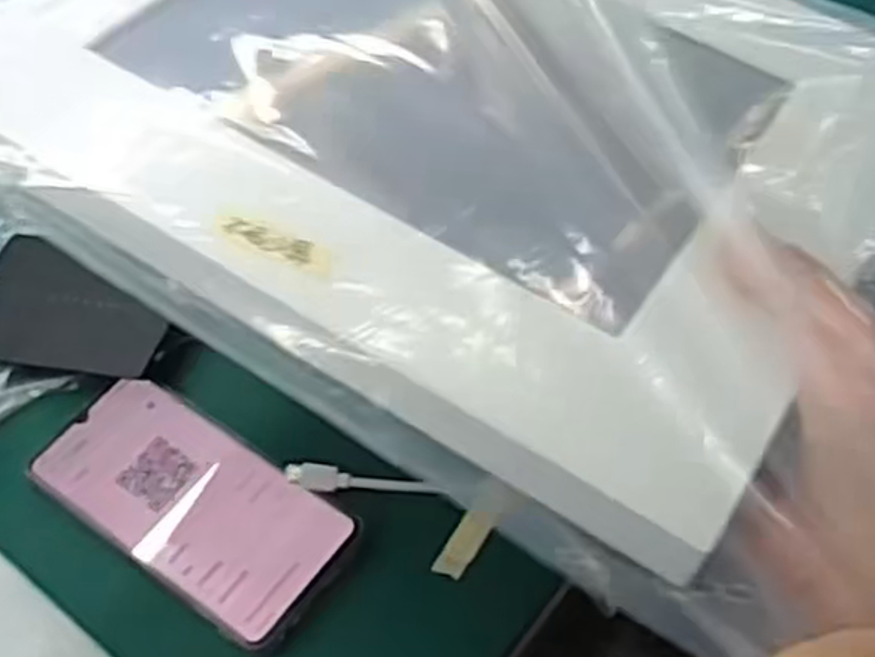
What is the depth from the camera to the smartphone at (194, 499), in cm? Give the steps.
Edges: (79, 418), (314, 594)
Physical size across the line of sight ≈ 12.8 cm
Size in the image = √((314 − 79)² + (594 − 418)²) = 294 px
Focal length ≈ 1030 px
Depth = focal length × physical size ÷ size in the image = 1030 × 12.8 ÷ 294 = 44.8 cm
